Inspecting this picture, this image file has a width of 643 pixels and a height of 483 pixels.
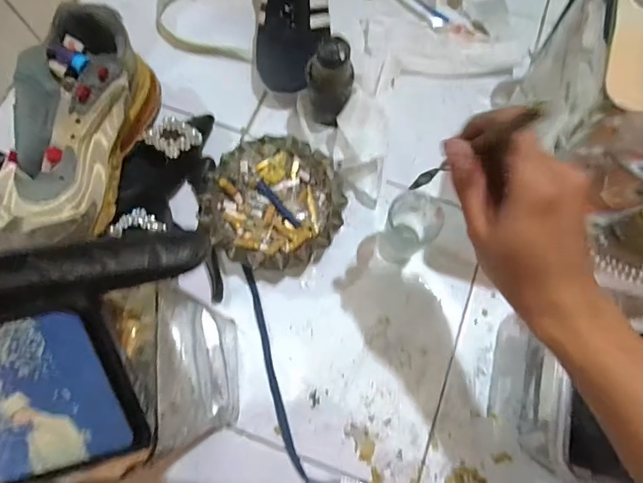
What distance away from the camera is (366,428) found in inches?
16.21

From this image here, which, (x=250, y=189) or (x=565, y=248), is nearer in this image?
(x=565, y=248)

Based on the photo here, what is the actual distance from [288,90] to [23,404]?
43.7 cm

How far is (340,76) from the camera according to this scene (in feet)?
1.377

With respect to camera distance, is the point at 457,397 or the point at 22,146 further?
the point at 457,397

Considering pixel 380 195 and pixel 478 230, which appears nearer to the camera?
pixel 478 230

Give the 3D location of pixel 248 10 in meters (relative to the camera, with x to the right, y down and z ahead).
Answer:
(-0.099, -0.311, 0.578)

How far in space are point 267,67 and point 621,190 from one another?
1.275 ft

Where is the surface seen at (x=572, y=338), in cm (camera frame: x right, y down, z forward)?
(14.5, 5.6, 24.8)

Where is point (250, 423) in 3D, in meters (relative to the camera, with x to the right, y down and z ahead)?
(-0.068, 0.173, 0.410)

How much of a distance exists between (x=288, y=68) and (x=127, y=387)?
42.9 centimetres

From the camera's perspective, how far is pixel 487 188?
25.7cm

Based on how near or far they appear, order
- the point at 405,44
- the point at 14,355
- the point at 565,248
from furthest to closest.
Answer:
the point at 405,44, the point at 565,248, the point at 14,355

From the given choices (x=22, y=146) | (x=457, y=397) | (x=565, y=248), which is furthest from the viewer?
(x=457, y=397)

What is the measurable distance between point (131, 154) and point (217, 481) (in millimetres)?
342

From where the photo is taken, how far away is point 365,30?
1.823 feet

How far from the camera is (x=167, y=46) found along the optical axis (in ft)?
1.797

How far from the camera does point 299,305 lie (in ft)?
1.470

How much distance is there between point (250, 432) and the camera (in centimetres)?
40.7

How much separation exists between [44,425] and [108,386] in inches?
1.19

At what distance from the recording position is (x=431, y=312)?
0.446m

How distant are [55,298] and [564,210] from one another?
24.8cm

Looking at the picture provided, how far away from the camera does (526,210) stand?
0.782 feet
